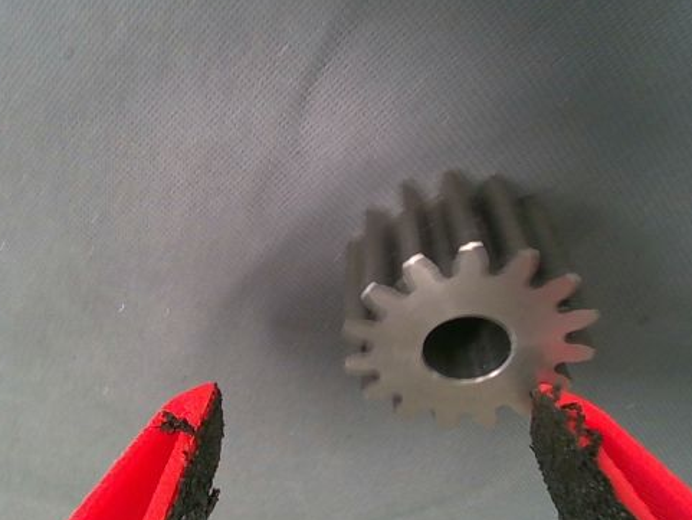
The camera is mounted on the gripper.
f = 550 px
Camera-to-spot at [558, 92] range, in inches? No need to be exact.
Roughly 4 inches.
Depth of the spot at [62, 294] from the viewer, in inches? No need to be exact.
It's roughly 5 inches from the lens.
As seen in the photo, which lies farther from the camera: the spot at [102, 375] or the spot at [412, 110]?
The spot at [102, 375] sits farther back.
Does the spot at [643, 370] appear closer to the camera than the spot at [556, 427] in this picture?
no
